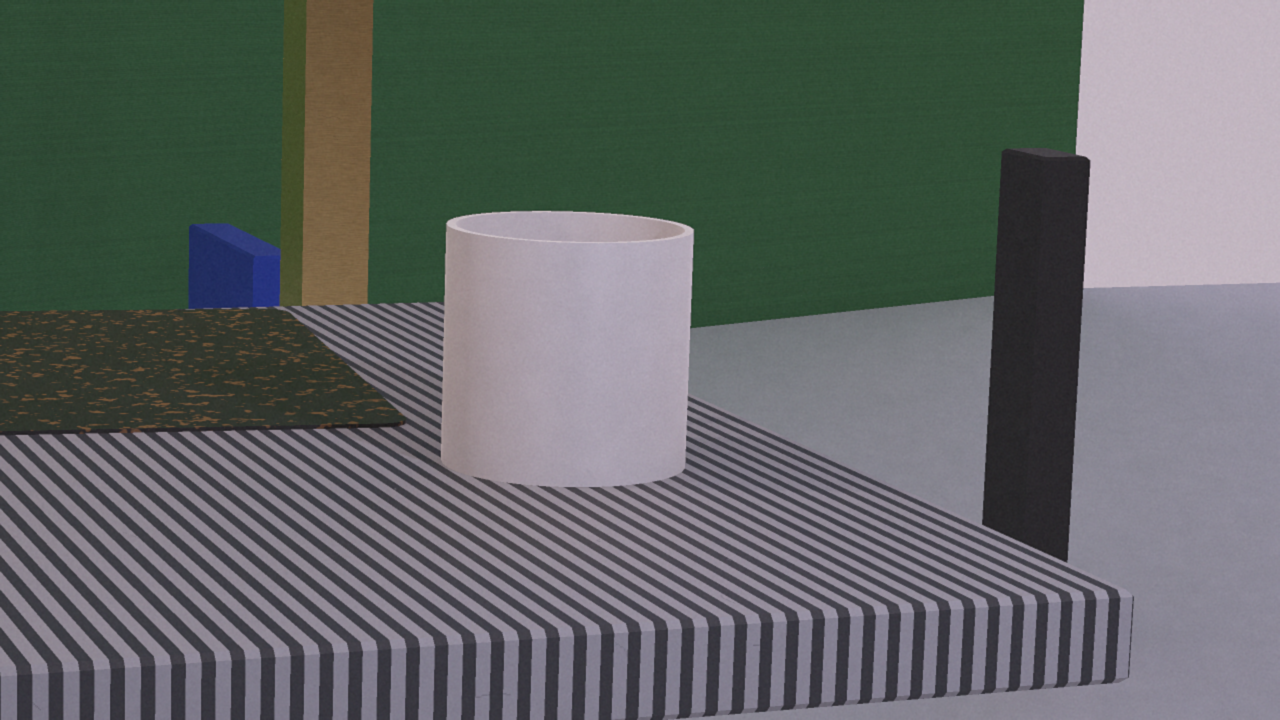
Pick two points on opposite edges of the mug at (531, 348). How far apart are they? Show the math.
Physical span ≈ 8.2 cm
Edges: (444, 346), (688, 352)
Apparent span = √((688 − 444)² + (352 − 346)²) = 244 px
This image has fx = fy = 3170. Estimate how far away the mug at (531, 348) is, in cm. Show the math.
Distance = focal length × physical span ÷ apparent span = 3170 × 8.2 ÷ 244 = 106.5 cm
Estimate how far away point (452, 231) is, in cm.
106.4
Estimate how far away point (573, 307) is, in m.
1.041
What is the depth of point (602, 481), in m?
1.053
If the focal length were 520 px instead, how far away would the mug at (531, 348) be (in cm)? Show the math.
Distance = focal length × physical span ÷ apparent span = 520 × 8.2 ÷ 244 = 17.5 cm
